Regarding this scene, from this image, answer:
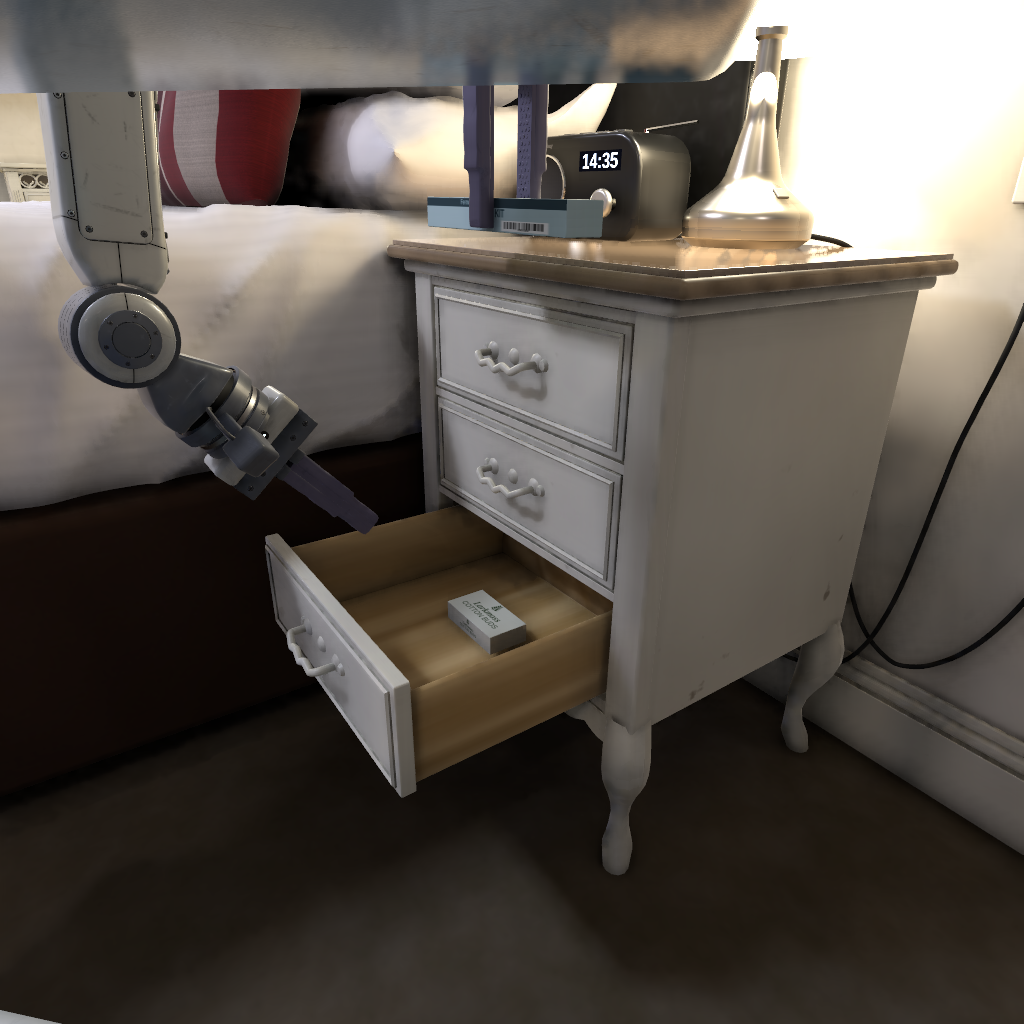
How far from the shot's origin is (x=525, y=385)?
0.649 m

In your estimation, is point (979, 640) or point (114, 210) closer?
point (114, 210)

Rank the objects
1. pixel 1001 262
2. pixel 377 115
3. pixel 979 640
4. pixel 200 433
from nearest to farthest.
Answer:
pixel 200 433 → pixel 1001 262 → pixel 979 640 → pixel 377 115

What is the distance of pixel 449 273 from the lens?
2.281 ft

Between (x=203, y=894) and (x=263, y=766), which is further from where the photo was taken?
(x=263, y=766)

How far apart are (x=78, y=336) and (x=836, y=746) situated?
0.905m

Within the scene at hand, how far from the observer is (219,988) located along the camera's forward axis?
0.604 meters

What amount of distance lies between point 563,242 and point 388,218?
0.212 meters

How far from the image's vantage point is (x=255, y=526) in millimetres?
777

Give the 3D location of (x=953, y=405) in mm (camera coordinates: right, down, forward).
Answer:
(444, -107, 707)

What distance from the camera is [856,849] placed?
0.740 metres

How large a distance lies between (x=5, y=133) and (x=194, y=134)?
263.2cm

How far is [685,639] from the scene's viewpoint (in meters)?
0.634

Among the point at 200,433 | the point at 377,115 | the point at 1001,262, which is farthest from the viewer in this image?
the point at 377,115

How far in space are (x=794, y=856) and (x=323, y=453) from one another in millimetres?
681

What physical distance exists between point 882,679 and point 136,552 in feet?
2.771

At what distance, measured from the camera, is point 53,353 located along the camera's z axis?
2.040 feet

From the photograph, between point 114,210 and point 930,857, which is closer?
point 114,210

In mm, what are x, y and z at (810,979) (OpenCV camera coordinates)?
(262, 410, 616)

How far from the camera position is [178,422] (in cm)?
50.0

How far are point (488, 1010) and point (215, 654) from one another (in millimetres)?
460

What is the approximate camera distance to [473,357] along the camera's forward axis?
712mm

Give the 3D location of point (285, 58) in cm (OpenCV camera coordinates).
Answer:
(-4.6, -9.2, 14.2)
